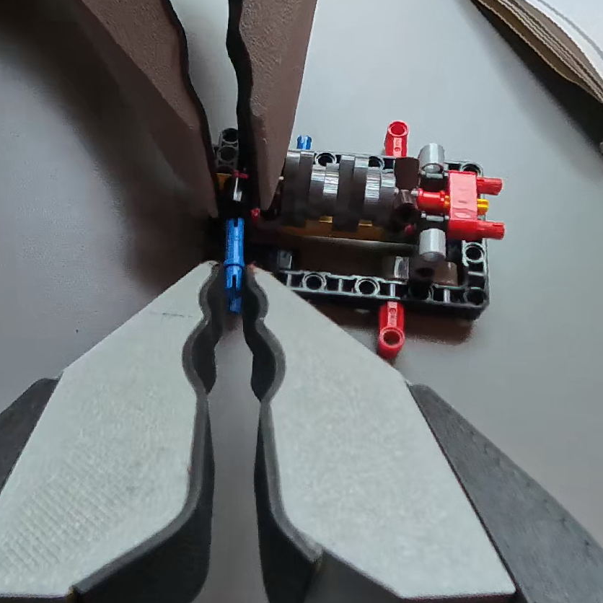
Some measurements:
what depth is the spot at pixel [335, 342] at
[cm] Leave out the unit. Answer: 10.7
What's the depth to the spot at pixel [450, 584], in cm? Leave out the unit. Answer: 6.7
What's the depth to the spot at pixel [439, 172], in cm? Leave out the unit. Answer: 18.6
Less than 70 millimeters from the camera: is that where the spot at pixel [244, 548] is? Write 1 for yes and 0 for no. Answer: 0
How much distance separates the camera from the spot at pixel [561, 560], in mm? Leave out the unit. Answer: 71
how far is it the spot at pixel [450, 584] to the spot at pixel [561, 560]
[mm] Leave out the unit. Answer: 14
